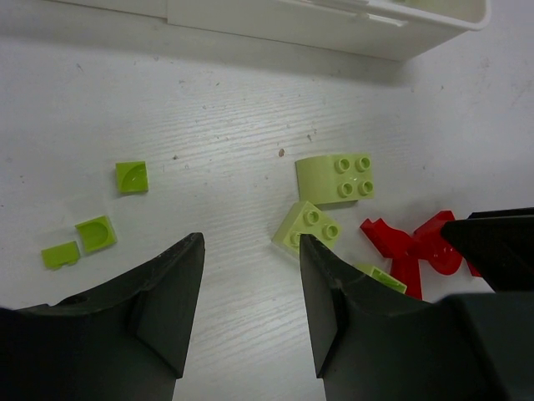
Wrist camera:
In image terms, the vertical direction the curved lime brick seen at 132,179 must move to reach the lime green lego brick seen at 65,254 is down.
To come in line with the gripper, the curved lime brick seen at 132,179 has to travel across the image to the right.
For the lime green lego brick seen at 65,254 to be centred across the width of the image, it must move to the right.
